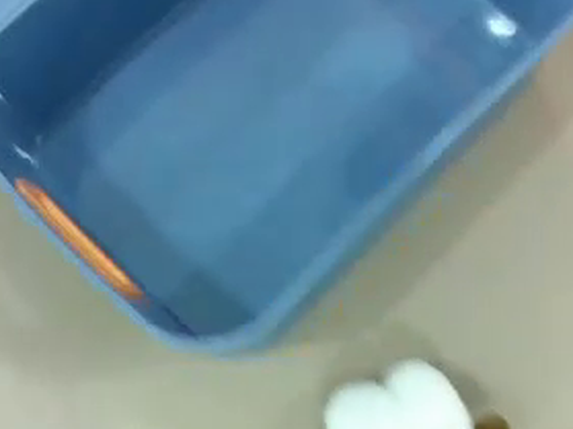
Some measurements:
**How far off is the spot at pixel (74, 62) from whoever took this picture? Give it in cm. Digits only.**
40.1

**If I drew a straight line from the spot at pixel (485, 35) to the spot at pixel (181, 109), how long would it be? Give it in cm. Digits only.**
18.1

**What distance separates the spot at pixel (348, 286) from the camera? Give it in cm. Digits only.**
39.2

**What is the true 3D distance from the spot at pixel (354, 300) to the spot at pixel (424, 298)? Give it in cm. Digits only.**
3.7

